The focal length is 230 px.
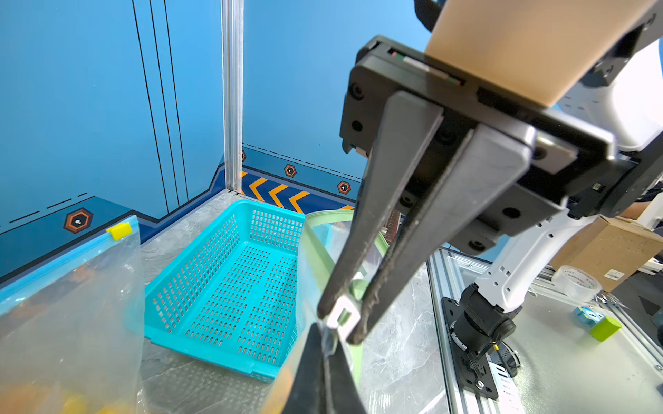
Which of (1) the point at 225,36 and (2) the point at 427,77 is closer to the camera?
(2) the point at 427,77

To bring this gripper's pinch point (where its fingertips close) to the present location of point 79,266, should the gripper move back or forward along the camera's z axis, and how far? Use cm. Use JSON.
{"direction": "forward", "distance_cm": 7.1}

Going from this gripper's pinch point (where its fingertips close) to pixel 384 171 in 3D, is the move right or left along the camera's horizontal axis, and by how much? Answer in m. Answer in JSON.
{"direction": "right", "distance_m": 0.022}

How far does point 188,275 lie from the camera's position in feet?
1.41

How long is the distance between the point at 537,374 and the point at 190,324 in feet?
2.34

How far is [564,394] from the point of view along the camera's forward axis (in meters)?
0.47

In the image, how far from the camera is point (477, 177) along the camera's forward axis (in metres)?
0.08

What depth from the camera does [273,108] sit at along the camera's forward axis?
0.74m

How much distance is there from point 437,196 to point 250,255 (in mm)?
575

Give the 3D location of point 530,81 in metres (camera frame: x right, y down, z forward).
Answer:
(0.073, -0.040, 0.082)

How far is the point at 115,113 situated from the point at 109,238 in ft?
1.31

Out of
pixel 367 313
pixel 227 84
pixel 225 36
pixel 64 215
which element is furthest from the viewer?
pixel 227 84

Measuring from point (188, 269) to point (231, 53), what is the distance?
0.57 metres

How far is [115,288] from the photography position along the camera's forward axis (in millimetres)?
193

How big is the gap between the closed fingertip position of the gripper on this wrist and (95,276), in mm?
193

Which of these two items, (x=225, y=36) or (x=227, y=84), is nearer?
(x=225, y=36)

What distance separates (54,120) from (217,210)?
0.40 metres

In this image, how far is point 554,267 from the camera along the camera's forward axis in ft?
2.63

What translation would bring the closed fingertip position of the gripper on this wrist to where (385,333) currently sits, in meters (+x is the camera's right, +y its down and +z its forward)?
(0.129, 0.209, 0.397)

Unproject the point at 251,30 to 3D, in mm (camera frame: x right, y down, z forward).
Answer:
(-207, -459, 657)

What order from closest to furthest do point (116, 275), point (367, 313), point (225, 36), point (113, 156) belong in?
point (367, 313), point (116, 275), point (113, 156), point (225, 36)

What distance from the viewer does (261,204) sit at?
607mm

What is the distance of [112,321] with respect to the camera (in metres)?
0.19

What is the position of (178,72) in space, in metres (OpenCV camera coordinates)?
(-0.350, -0.292, 0.554)

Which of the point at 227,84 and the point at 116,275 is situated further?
the point at 227,84

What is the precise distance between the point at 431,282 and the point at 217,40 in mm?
864

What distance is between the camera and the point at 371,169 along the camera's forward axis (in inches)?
3.37
